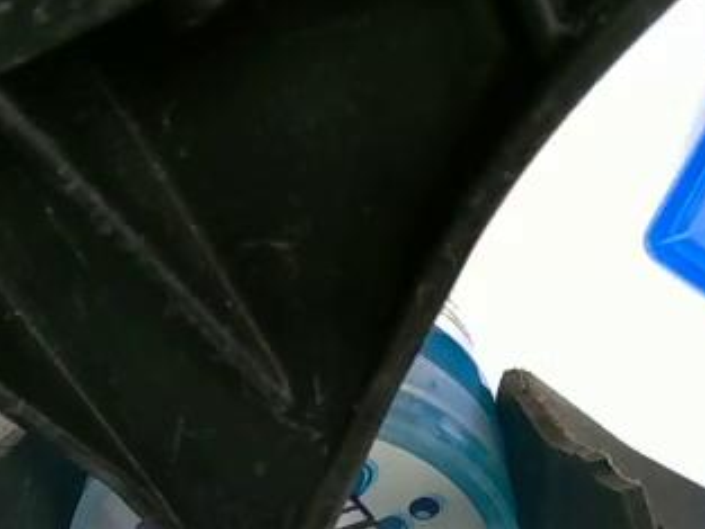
Which is nearer to us in this shot, the surface at 665,196 or the surface at 627,12? Answer in a sentence.

That would be the surface at 627,12.

Figure out whether the surface at 129,494 or the surface at 672,19 is nearer the camera. Answer in a sentence.

The closer one is the surface at 129,494.

What depth does the camera see the surface at 359,178 at? Answer in a sentence.

I'd estimate 7.7 cm.

